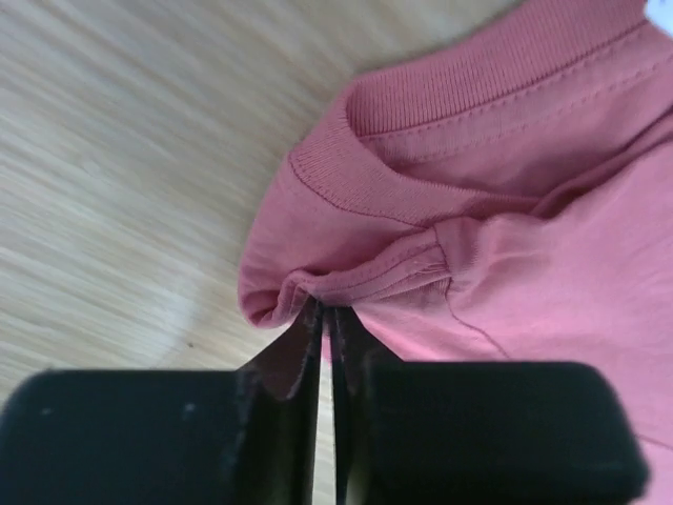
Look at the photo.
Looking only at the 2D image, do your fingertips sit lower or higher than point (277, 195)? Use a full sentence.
In the 2D image, the fingertips appear lower than point (277, 195).
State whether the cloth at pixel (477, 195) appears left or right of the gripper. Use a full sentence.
Relative to my fingers, the cloth at pixel (477, 195) is on my right.
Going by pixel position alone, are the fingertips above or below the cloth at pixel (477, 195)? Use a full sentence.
The fingertips appear below the cloth at pixel (477, 195) in the picture.
